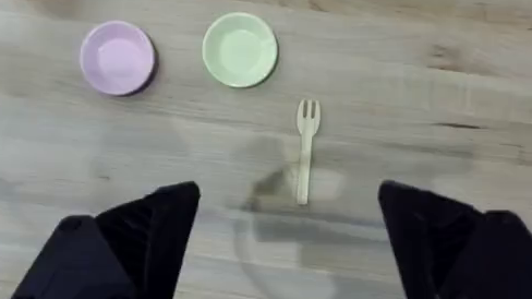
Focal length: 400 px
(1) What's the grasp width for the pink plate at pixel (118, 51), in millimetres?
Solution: 80 mm
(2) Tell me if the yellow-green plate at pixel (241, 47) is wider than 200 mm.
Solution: no
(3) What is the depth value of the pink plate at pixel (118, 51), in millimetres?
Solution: 430 mm
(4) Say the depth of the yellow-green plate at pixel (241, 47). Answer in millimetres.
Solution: 429 mm
